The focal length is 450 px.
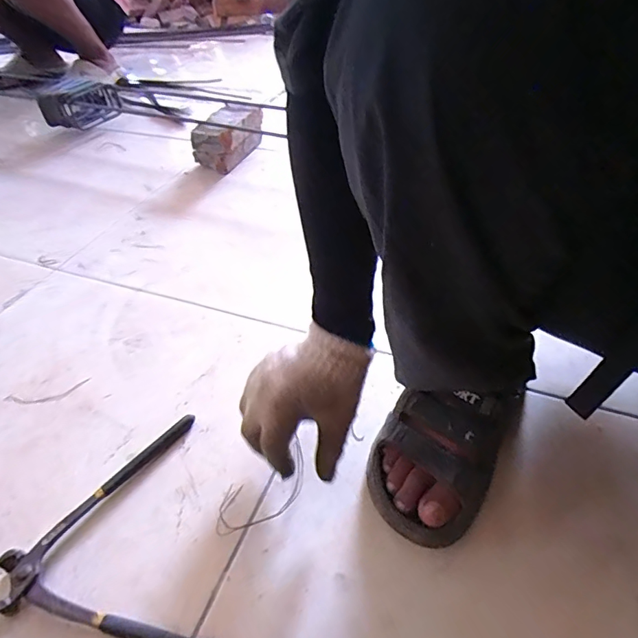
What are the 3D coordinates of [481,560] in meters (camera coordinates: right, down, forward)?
(0.142, 0.209, 0.407)

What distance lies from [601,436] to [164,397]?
495 mm

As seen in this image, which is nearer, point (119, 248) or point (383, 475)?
point (383, 475)

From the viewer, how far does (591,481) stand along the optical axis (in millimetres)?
448

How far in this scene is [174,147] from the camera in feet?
3.522

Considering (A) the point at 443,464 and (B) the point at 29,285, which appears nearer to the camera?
(A) the point at 443,464

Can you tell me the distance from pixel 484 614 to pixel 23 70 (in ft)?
5.749

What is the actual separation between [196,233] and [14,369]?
14.12 inches

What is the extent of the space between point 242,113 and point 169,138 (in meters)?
0.232

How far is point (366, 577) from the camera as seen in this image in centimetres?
41.1

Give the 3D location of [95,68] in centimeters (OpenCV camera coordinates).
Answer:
(-72.1, -81.2, 143.1)

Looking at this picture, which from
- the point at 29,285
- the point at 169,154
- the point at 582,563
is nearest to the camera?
the point at 582,563

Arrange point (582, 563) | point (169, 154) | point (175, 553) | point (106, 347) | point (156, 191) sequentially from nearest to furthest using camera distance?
point (582, 563) → point (175, 553) → point (106, 347) → point (156, 191) → point (169, 154)

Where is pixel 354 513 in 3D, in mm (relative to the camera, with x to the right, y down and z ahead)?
(35, 184, 448)

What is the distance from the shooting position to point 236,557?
43.3 centimetres

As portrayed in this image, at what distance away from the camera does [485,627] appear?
0.379 metres

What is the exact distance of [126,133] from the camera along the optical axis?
112.4cm

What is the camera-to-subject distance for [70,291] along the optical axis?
2.388 ft

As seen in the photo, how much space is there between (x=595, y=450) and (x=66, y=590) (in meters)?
0.517

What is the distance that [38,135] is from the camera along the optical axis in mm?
1146

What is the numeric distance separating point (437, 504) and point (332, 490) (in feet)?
0.342

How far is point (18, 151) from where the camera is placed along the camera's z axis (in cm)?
107.4

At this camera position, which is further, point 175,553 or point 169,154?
point 169,154
